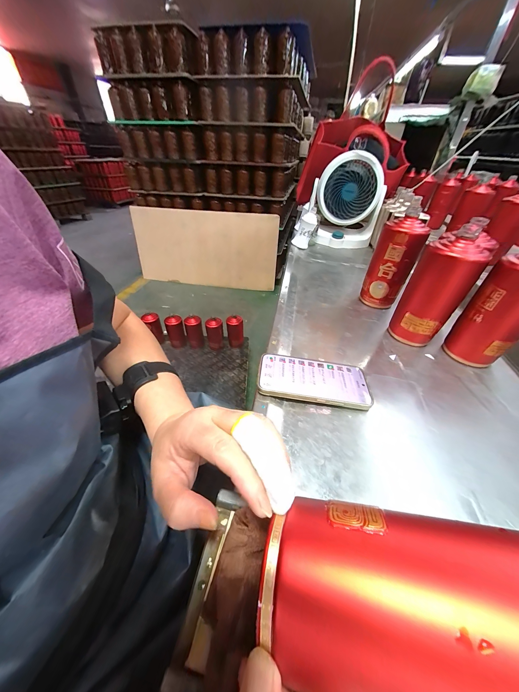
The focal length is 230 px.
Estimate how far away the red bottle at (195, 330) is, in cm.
117.5
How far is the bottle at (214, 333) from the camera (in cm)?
116.2
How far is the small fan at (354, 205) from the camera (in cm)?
79.4
